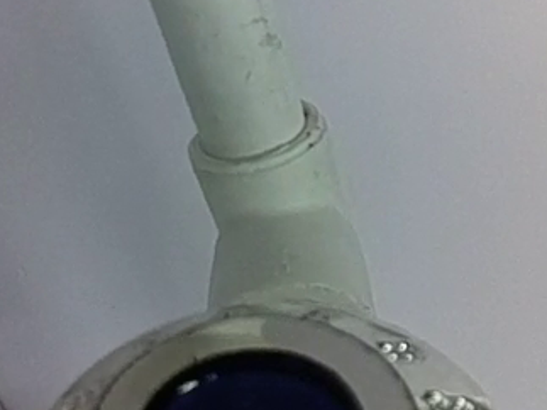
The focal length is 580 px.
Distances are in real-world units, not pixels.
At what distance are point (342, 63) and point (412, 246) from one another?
0.190 metres

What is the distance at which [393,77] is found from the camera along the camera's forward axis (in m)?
0.498

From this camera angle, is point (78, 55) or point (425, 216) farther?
point (425, 216)

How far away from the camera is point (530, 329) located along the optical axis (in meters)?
0.597

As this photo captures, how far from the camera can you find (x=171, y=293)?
1.859ft

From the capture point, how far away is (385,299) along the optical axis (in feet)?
1.887

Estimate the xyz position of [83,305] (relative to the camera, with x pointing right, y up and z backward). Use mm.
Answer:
(-193, -104, -570)

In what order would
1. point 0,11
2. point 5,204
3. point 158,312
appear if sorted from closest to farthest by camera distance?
1. point 0,11
2. point 5,204
3. point 158,312

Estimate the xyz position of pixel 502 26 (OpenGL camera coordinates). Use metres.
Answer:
(0.207, 0.160, -0.483)

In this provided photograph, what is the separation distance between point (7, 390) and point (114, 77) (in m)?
0.388

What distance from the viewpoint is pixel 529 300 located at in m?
0.584

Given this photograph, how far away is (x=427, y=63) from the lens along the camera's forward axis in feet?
1.623

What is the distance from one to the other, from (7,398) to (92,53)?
1.357 ft

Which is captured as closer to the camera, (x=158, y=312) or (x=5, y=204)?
(x=5, y=204)

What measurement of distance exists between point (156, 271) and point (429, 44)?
13.06 inches

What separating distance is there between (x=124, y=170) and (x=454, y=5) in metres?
0.332

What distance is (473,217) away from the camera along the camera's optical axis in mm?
547

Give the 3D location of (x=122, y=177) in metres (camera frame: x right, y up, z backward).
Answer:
(-0.138, 0.025, -0.524)

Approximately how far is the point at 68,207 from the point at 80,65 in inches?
5.35

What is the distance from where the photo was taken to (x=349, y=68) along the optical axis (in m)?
0.495

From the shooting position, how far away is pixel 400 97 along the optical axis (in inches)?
19.86

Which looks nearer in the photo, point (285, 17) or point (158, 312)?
point (285, 17)

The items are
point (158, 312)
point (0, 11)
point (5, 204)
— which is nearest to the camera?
point (0, 11)
